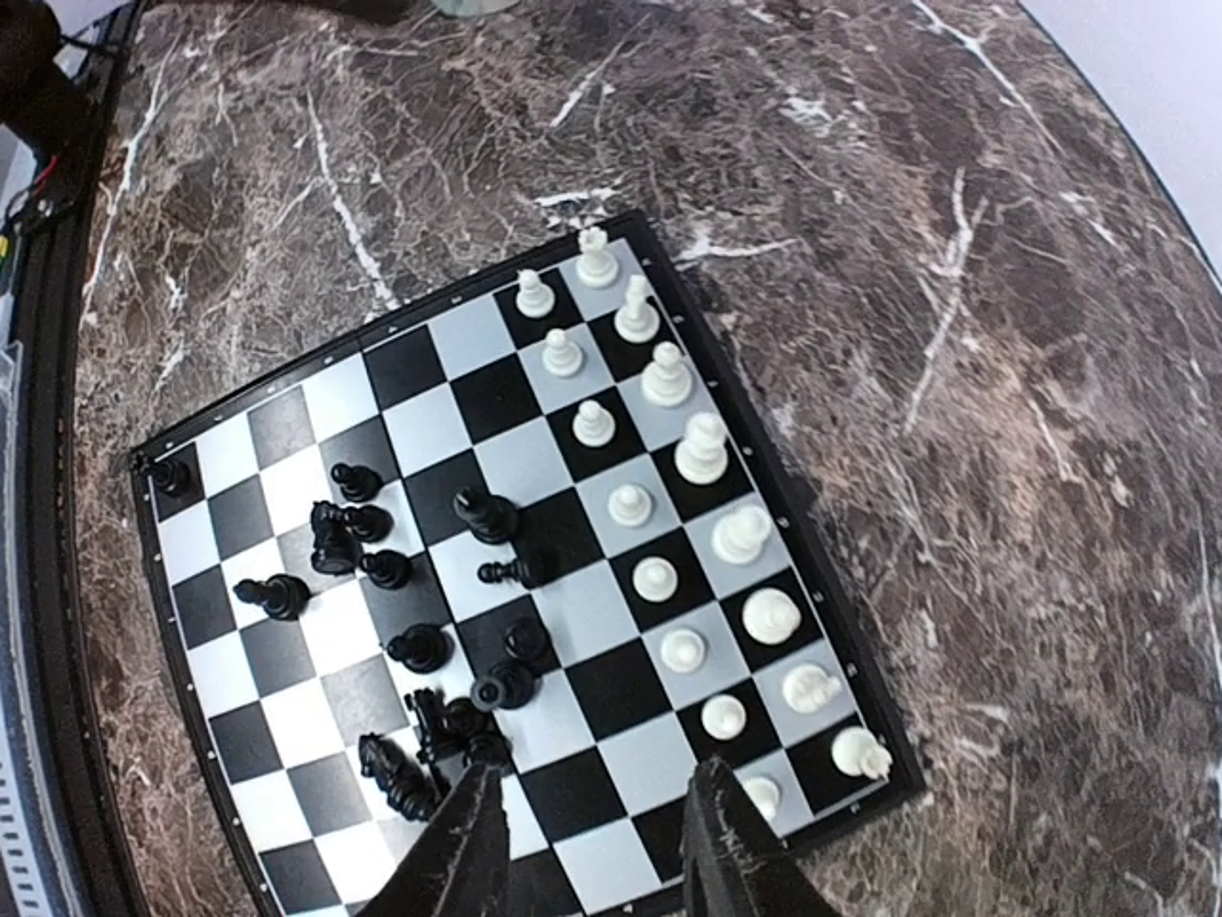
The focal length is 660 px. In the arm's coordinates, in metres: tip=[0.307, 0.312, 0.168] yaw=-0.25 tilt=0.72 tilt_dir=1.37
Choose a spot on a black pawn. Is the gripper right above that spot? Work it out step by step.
Black pawn: pixel (358, 482)
Going straight down, the gripper lands at: (616, 703)
Error right in the picture ≈ -0.104 m
Error up in the picture ≈ 0.085 m
Picture right, in the arm's axes = (cos(yaw), sin(yaw)) = (cos(-0.25), sin(-0.25)) = (0.969, -0.247)
Picture up, in the arm's axes = (-sin(yaw), cos(yaw)) = (0.247, 0.969)
Move = error right · picture right + error up · picture up = -0.104 · (0.969, -0.247) + 0.085 · (0.247, 0.969) = (-0.080, 0.108) m
Target = tip + move = (0.307, 0.312) + (-0.080, 0.108) = (0.227, 0.420) m
Distance to move = √((-0.080)² + 0.108²) = 0.134 m
Lined up (within 0.02 m)? 0.134 ≥ 0.02, so no
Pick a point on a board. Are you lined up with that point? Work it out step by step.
Board: pixel (434, 396)
Going straight down, the gripper lands at: (616, 703)
Error right in the picture ≈ -0.076 m
Error up in the picture ≈ 0.123 m
Picture right, in the arm's axes = (cos(yaw), sin(yaw)) = (cos(-0.25), sin(-0.25)) = (0.969, -0.247)
Picture up, in the arm's axes = (-sin(yaw), cos(yaw)) = (0.247, 0.969)
Move = error right · picture right + error up · picture up = -0.076 · (0.969, -0.247) + 0.123 · (0.247, 0.969) = (-0.043, 0.138) m
Target = tip + move = (0.307, 0.312) + (-0.043, 0.138) = (0.264, 0.450) m
Distance to move = √((-0.043)² + 0.138²) = 0.145 m
Lined up (within 0.02 m)? 0.145 ≥ 0.02, so no
